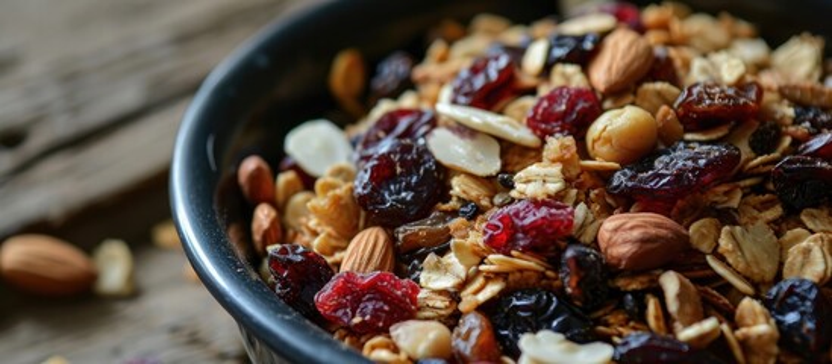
### Please report the distance between the lens and the nut seen at (490, 123). [centimeters] Number only.
29.1

### What distance is the surface at (806, 298) from the camera at? [centimeters] Number only.
25.4

### The surface at (218, 155): less than 60 cm from camera? True or false?
true

### Could you estimate how far the dried cranberry seen at (676, 172) is from the camera? [centimeters] Number only.
27.0

### For my depth test, please say which of the surface at (643, 301) and the surface at (353, 12) is the farther object.
surface at (353, 12)

### Quick check: how far is the nut seen at (490, 123) from the whole almond seen at (641, 240)? [centimeters] Number only.
4.5

